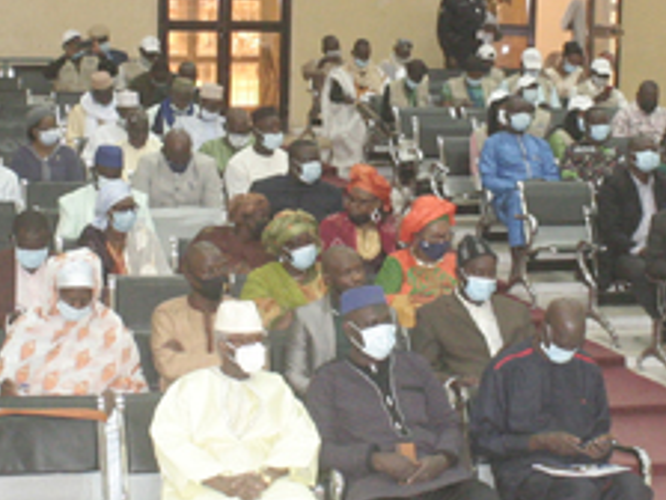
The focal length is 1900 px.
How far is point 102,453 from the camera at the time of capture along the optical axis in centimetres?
748

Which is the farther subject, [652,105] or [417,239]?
[652,105]

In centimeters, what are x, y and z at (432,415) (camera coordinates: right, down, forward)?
(41, 67, 769)

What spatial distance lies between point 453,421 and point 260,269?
2.11m

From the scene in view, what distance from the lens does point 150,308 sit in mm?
9441

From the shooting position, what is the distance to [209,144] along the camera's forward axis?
14096 millimetres

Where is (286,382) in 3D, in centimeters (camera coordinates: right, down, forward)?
(-19, 55, 787)

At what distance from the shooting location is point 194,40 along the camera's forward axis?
21.5 meters

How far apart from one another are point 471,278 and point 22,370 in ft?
7.05

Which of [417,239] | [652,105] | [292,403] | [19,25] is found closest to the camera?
[292,403]

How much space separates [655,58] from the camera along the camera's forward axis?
72.9 feet

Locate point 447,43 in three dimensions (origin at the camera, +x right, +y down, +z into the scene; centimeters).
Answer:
(116, -209, 1929)

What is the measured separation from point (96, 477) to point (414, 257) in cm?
322

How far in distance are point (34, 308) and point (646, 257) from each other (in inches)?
163

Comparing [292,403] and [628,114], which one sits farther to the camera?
[628,114]

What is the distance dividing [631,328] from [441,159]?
314 centimetres

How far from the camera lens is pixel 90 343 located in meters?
8.32

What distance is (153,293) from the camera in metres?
9.49

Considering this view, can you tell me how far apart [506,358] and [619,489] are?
752mm

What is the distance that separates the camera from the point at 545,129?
13.8m

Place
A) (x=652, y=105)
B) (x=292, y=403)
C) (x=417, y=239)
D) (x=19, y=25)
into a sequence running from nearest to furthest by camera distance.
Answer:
(x=292, y=403)
(x=417, y=239)
(x=652, y=105)
(x=19, y=25)

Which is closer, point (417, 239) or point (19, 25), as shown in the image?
point (417, 239)

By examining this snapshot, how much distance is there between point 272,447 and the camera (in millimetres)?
7342
